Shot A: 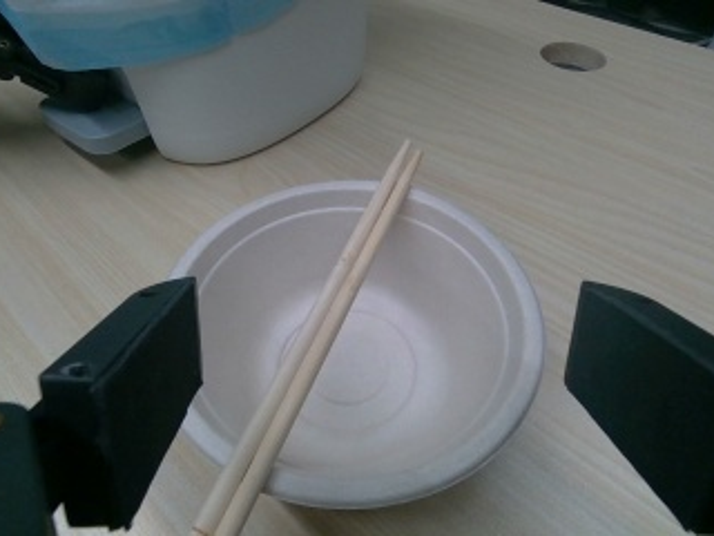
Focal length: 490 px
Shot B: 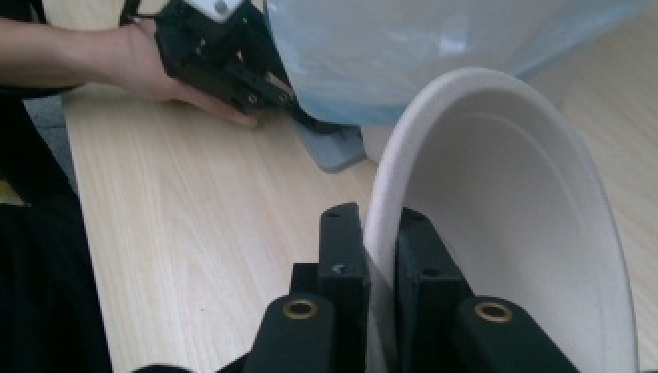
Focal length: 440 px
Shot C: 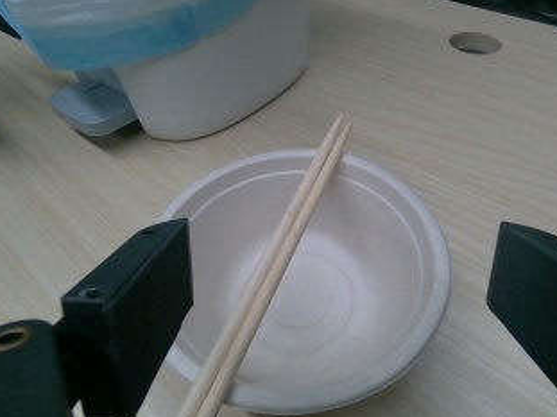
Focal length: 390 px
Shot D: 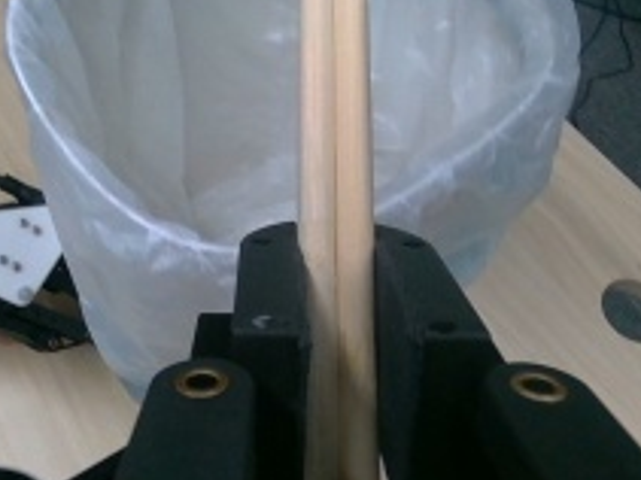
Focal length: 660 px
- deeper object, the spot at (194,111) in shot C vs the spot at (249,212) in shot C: the spot at (194,111) in shot C
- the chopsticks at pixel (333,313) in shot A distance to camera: 16 cm
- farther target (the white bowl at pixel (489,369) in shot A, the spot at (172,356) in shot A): the white bowl at pixel (489,369) in shot A
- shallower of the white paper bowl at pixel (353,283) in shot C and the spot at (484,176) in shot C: the white paper bowl at pixel (353,283) in shot C
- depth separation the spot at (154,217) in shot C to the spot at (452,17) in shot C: 17 cm
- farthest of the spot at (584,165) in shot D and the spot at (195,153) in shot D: the spot at (584,165) in shot D
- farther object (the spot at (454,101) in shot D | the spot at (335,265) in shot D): the spot at (454,101) in shot D
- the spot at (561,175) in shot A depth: 29 cm
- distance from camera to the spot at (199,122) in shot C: 29 cm
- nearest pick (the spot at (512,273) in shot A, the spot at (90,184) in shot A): the spot at (512,273) in shot A
